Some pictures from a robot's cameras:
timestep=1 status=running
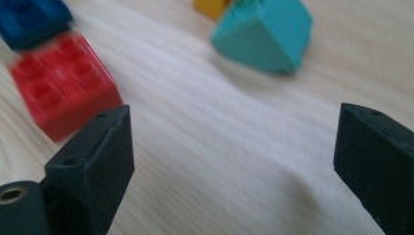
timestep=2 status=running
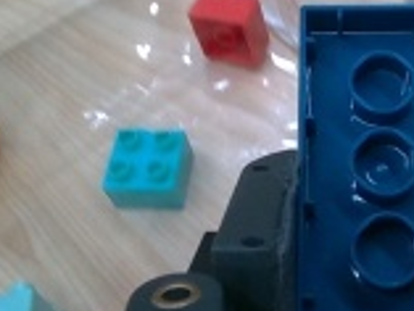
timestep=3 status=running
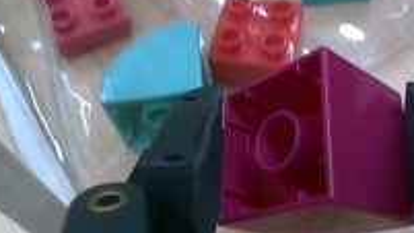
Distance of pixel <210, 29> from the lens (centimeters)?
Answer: 19.1 cm.
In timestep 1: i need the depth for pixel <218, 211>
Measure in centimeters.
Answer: 10.8 cm.
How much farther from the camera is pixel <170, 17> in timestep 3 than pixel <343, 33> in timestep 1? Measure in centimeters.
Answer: 4.9 cm.
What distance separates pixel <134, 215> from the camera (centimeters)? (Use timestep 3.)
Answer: 6.7 cm.
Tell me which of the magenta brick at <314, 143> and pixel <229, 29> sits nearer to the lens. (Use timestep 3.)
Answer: The magenta brick at <314, 143>.
